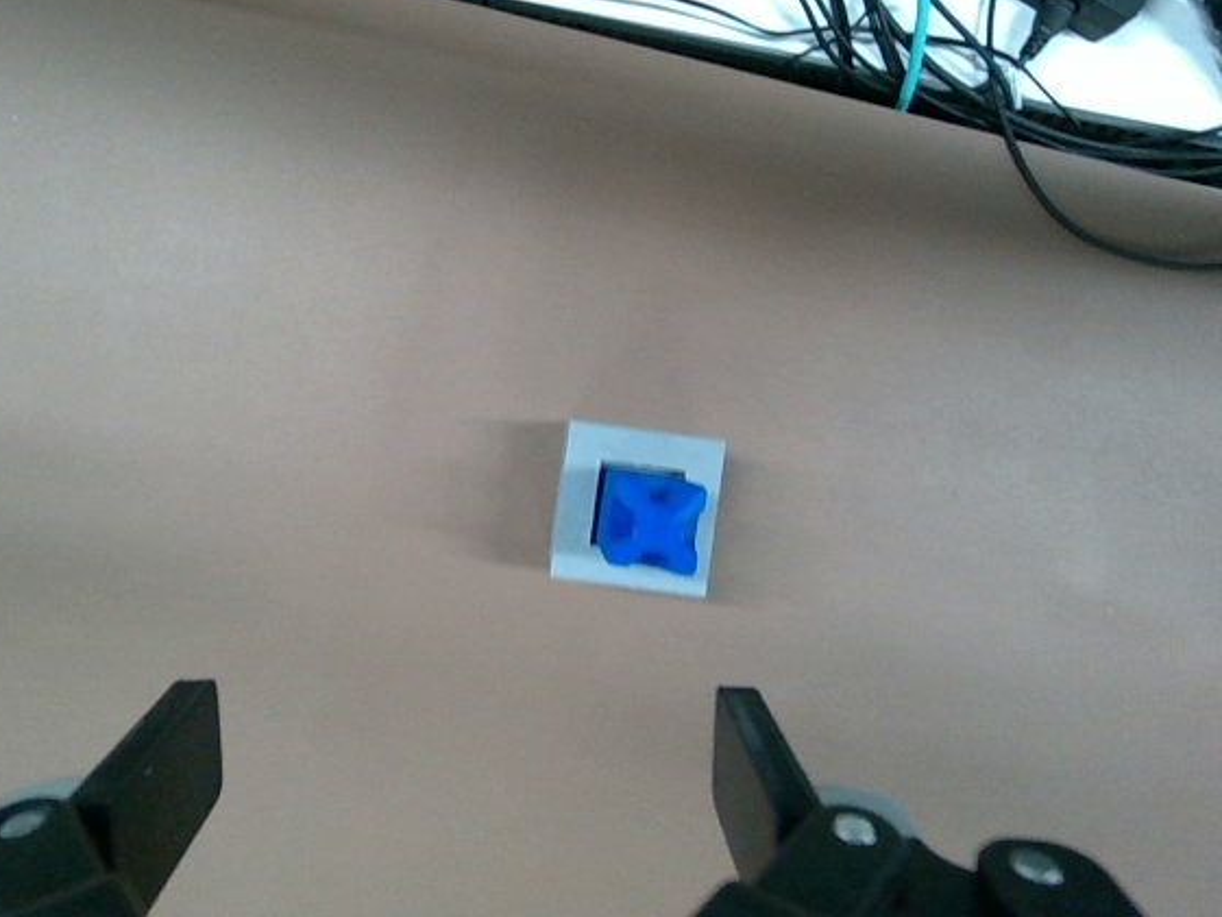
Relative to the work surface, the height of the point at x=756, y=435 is 0 centimeters.
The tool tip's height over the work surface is 40 centimeters.
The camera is 56 centimeters above the work surface.
